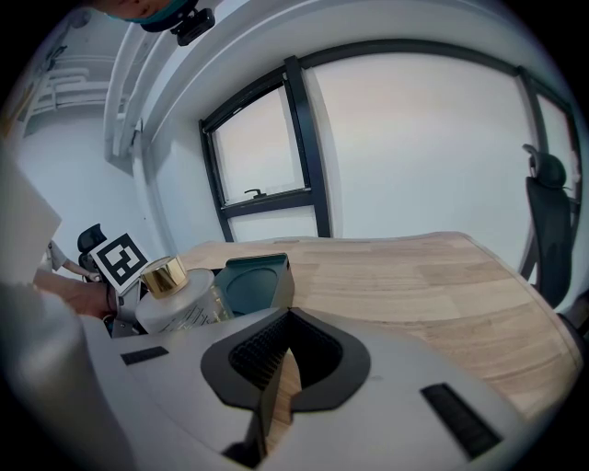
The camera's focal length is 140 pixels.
point column 259, row 251 distance from lens: 50.3 cm
depth at point column 231, row 288: 19.2 cm
which farther point column 368, row 273 vs point column 180, row 270: Point column 368, row 273
how much farther point column 309, row 125 is than point column 172, row 260: 52.0 cm
true distance point column 172, row 260 to point column 231, row 288: 13.8 cm
